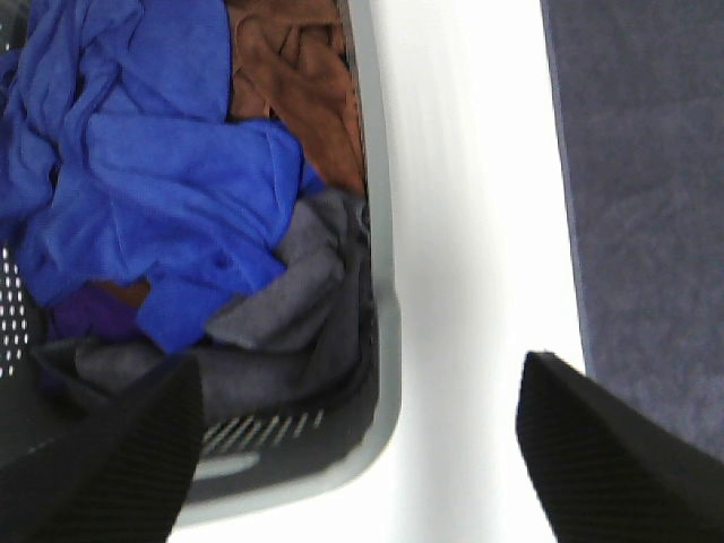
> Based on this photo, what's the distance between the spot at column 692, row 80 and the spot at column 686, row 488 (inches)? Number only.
18.1
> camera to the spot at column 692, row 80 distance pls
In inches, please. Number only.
17.4
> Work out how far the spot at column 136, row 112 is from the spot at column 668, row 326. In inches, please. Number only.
16.0
